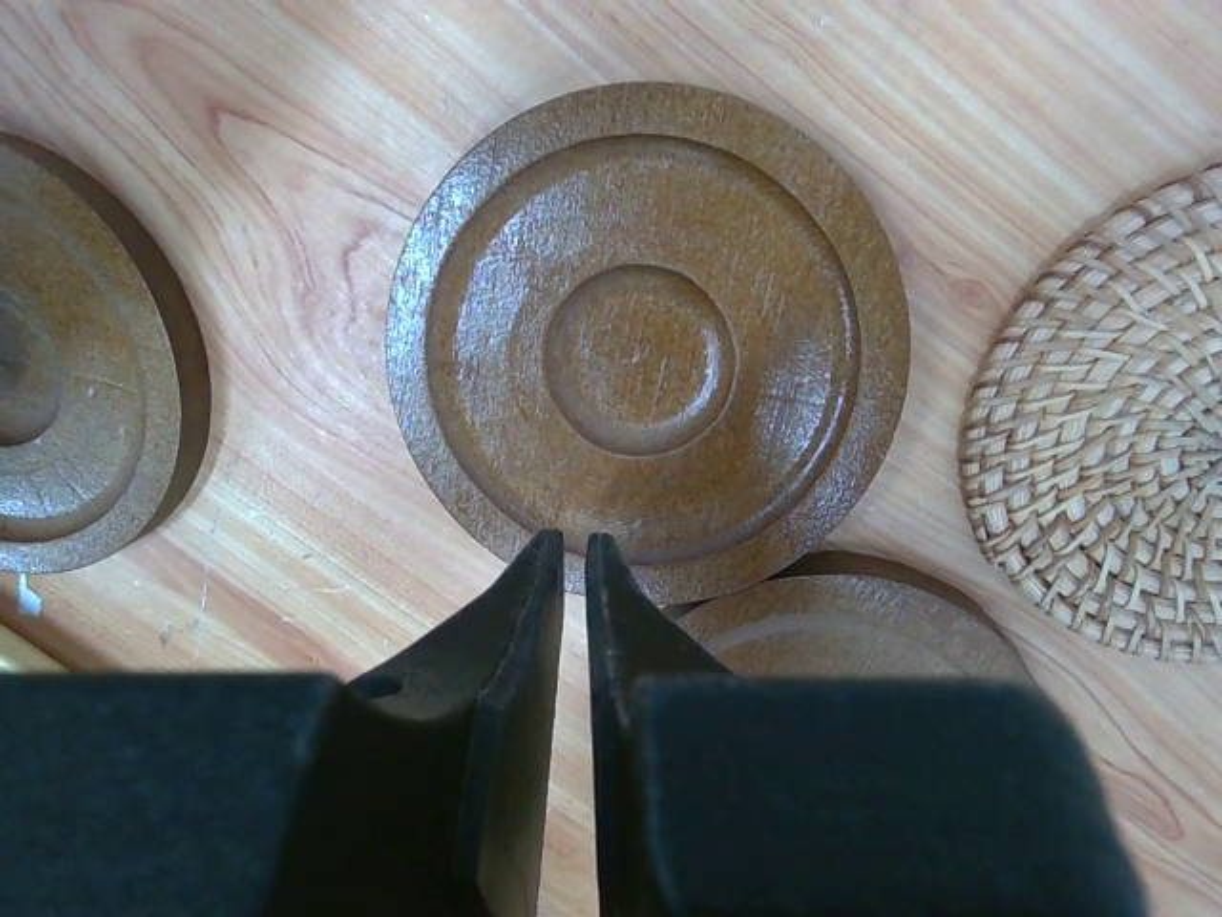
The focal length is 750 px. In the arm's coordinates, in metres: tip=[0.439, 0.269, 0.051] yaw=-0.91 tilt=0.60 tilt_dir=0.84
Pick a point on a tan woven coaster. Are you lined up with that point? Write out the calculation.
Tan woven coaster: at (1093, 421)
Going straight down, the gripper lands at: (587, 516)
Offset right in the image ~ 0.105 m
Offset up in the image ~ 0.025 m
Image right, in the arm's axes = (cos(yaw), sin(yaw)) = (cos(-0.91), sin(-0.91)) = (0.614, -0.790)
Image up, in the arm's axes = (-sin(yaw), cos(yaw)) = (0.790, 0.614)
Move = offset right * image right + offset up * image up = 0.105 * (0.614, -0.790) + 0.025 * (0.790, 0.614) = (0.084, -0.068) m
Goal = tip + move = (0.439, 0.269) + (0.084, -0.068) = (0.523, 0.201) m
Length of the move = sqrt(0.084**2 + (-0.068)**2) = 0.108 m
Lined up (within 0.02 m)? 0.108 >= 0.02, so no
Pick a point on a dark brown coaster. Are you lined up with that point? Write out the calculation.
Dark brown coaster: at (646, 333)
Going straight down, the gripper lands at: (587, 516)
Offset right in the image ~ 0.012 m
Offset up in the image ~ 0.041 m
Image right, in the arm's axes = (cos(yaw), sin(yaw)) = (cos(-0.91), sin(-0.91)) = (0.614, -0.790)
Image up, in the arm's axes = (-sin(yaw), cos(yaw)) = (0.790, 0.614)
Move = offset right * image right + offset up * image up = 0.012 * (0.614, -0.790) + 0.041 * (0.790, 0.614) = (0.040, 0.016) m
Goal = tip + move = (0.439, 0.269) + (0.040, 0.016) = (0.479, 0.285) m
Length of the move = sqrt(0.040**2 + 0.016**2) = 0.043 m
Lined up (within 0.02 m)? 0.043 >= 0.02, so no
